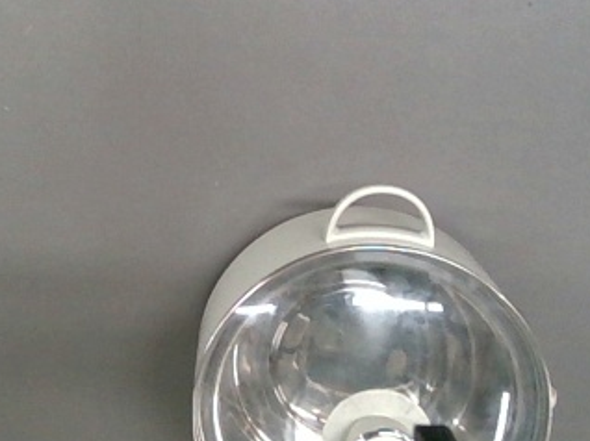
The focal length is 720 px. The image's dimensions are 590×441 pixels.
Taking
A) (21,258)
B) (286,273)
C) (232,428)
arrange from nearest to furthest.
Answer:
(286,273) < (232,428) < (21,258)

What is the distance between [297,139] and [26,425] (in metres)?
0.341

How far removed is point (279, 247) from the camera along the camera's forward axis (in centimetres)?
50.7

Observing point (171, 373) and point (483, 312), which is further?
point (171, 373)

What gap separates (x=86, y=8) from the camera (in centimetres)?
54.7

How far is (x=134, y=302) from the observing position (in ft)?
1.959

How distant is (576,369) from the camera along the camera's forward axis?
0.634m

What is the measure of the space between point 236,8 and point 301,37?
2.20 inches

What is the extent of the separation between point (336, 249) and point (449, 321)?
0.136 metres

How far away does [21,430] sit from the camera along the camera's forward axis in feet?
2.013

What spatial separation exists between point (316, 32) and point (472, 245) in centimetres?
21.6

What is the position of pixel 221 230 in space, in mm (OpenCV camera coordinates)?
(-61, 8, 590)

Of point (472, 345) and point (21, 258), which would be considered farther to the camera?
point (21, 258)

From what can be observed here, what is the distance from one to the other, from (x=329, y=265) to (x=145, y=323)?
203 mm

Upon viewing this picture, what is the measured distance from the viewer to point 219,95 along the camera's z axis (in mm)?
568

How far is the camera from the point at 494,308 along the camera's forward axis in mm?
485

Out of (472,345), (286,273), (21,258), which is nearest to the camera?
(286,273)

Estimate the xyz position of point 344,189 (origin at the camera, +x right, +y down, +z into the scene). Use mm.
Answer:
(39, -25, 590)

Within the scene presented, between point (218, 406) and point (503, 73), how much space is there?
13.34 inches

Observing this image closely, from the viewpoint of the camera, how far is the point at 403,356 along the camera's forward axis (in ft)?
1.936

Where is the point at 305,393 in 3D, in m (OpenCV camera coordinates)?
(0.007, 0.143, 0.600)

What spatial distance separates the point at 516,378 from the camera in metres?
0.510

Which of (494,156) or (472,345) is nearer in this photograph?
(472,345)
